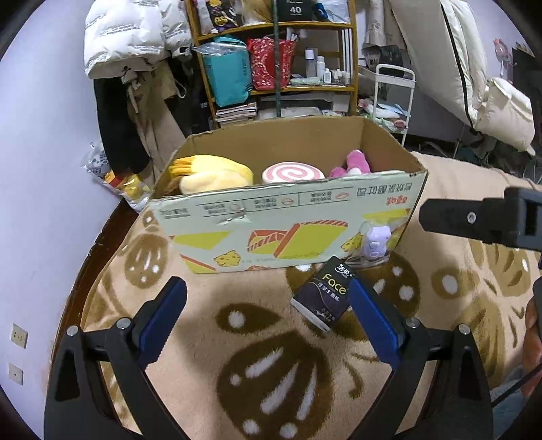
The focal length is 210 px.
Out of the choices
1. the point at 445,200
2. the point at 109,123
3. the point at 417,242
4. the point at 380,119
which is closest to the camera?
the point at 445,200

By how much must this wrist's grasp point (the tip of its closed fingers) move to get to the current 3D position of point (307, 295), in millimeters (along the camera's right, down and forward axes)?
(36, 33, 47)

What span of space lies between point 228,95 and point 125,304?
868mm

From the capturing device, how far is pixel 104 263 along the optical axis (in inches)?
33.00

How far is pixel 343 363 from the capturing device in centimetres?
15.3

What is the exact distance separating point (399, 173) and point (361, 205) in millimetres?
43

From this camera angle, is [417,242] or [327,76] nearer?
[417,242]

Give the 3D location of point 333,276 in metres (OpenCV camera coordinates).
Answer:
(0.063, 0.054, 0.189)

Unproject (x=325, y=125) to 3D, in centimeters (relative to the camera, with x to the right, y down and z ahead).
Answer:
(7.6, -12.5, 24.8)

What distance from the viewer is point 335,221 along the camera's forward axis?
0.172 meters

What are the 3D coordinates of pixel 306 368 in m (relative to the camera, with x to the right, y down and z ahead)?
(0.035, 0.135, 0.154)

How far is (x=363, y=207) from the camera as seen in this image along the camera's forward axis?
0.163 meters

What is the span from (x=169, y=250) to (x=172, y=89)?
860 mm

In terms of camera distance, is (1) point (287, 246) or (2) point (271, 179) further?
(2) point (271, 179)

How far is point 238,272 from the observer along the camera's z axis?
226 mm

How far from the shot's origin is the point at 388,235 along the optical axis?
180 mm

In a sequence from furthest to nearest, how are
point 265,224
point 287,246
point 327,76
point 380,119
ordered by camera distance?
point 327,76, point 380,119, point 287,246, point 265,224

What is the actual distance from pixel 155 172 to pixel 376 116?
1.064 m

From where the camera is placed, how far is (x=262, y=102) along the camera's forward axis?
0.880m

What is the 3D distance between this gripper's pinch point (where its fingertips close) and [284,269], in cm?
9.5

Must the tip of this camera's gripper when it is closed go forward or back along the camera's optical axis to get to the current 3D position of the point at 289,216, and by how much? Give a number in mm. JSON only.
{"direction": "forward", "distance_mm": 34}

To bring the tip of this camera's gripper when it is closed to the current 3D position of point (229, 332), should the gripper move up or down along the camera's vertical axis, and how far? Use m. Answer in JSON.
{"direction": "down", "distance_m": 0.076}

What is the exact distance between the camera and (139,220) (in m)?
0.340

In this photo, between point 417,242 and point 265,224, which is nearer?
point 265,224

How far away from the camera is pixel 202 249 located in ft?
0.629

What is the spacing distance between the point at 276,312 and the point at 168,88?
3.241 feet

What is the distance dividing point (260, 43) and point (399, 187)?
34.35 inches
